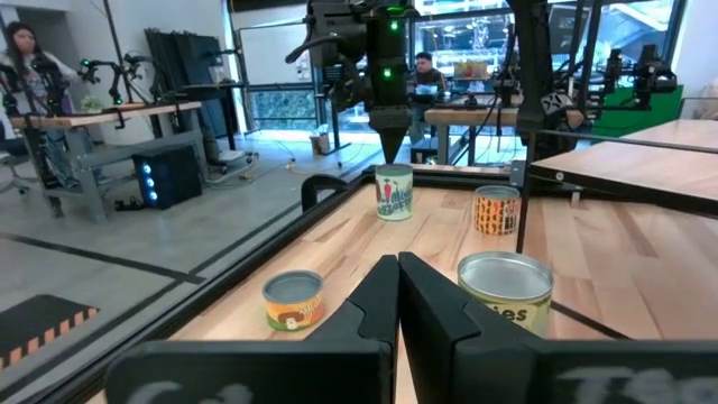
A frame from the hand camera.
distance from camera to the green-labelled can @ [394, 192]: 2 ft
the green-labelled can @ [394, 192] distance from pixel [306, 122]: 14 ft
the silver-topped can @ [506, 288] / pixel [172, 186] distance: 11 ft
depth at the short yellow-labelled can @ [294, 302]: 1 ft
